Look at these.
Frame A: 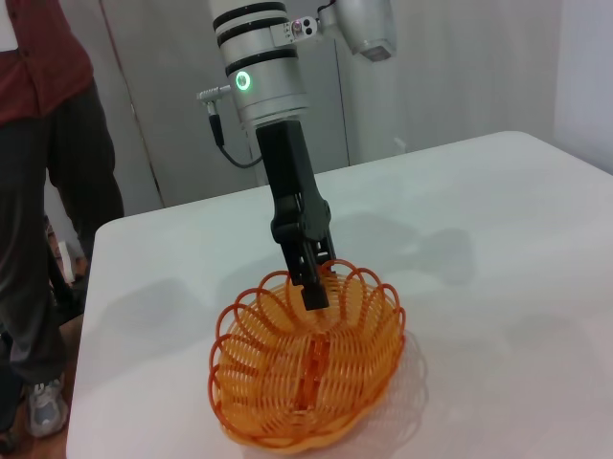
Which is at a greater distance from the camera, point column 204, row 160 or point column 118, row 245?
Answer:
point column 204, row 160
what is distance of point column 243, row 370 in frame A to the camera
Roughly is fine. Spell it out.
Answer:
sixteen inches
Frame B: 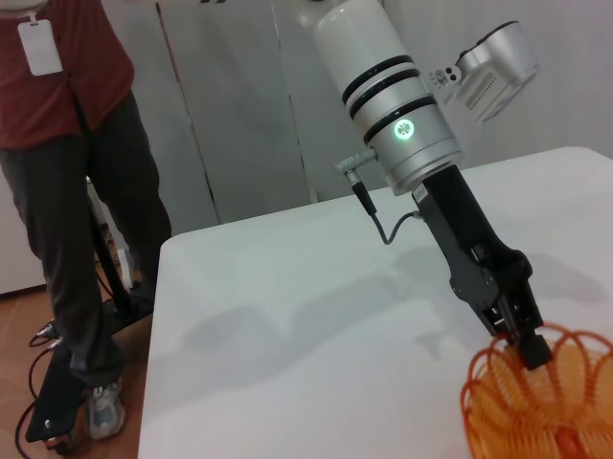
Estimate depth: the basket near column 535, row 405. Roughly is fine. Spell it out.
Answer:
fifteen inches
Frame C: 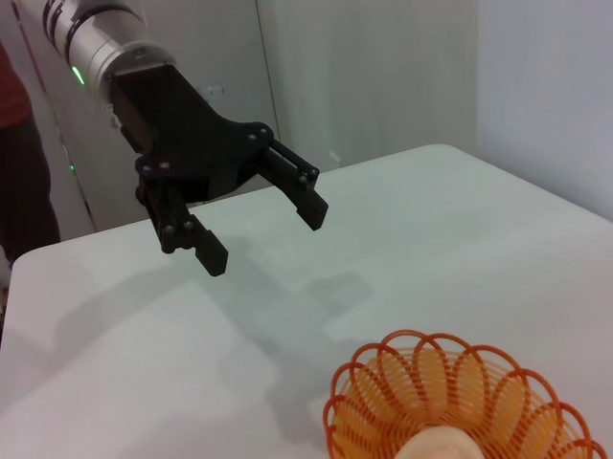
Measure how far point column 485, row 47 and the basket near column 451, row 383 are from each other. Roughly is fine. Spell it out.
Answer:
twenty-three inches
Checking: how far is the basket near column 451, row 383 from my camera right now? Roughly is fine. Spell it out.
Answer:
fifteen inches
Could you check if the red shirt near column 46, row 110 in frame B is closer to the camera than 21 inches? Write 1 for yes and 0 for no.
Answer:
0
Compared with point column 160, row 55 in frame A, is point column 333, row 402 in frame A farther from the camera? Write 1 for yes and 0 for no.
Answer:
0
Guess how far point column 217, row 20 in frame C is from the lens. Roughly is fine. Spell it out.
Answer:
eighty inches
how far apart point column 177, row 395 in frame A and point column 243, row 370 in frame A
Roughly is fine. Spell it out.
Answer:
three inches
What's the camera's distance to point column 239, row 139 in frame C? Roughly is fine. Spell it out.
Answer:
fourteen inches
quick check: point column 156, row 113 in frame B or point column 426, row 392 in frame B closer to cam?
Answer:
point column 426, row 392 in frame B
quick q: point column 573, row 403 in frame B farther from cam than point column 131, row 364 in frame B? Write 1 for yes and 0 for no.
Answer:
0
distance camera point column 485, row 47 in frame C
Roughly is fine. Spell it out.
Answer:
thirty-two inches
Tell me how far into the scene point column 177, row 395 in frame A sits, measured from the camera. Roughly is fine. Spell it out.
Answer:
eighteen inches
